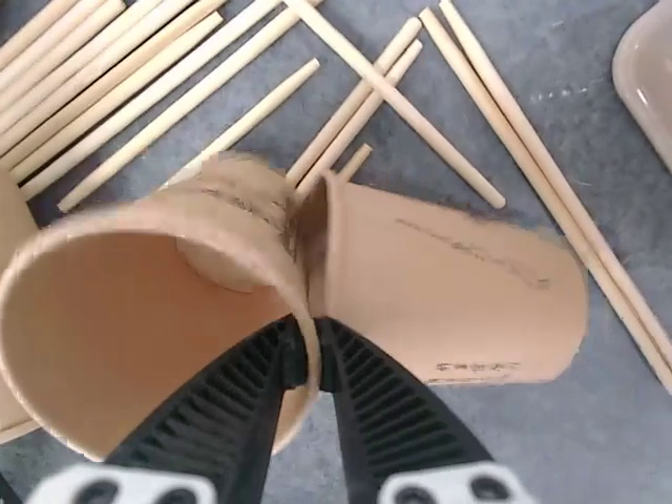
Input: Measured from the camera, is the surface at (582,397) farther than the surface at (204,16)? Write 1 for yes and 0 for no.
Output: 1
Input: Kindly provide the distance between the surface at (204,16) and the surface at (607,64). In millimeters, please.
Output: 152 millimeters
Input: What's the z-distance of the surface at (340,270) from the camera, in millimeters?
Output: 148 millimeters
Input: What's the range from the camera to the surface at (499,277), in millimeters?
Output: 166 millimeters
